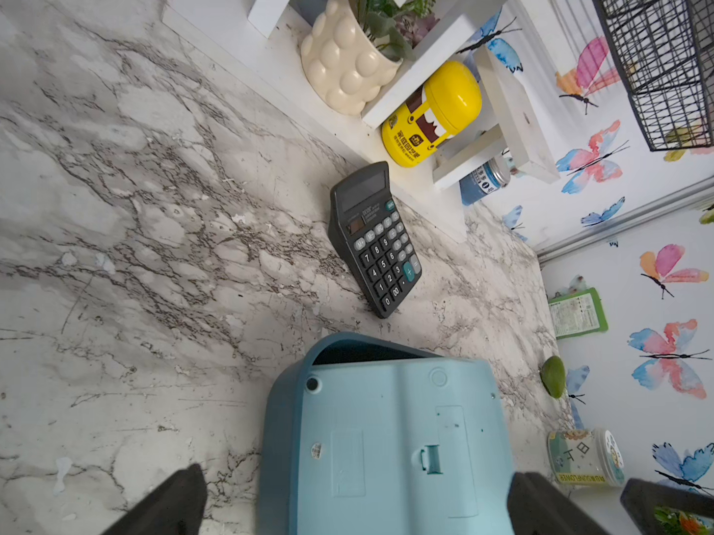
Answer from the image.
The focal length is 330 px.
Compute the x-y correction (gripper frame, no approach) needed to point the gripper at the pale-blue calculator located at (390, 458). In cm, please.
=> 2.1 cm to the right / 7.8 cm down
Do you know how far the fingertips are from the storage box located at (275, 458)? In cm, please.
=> 13.3 cm
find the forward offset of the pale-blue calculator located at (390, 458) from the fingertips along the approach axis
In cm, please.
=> 7.2 cm
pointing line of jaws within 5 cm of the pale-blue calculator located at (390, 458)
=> no
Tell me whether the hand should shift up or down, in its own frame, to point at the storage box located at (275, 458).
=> down
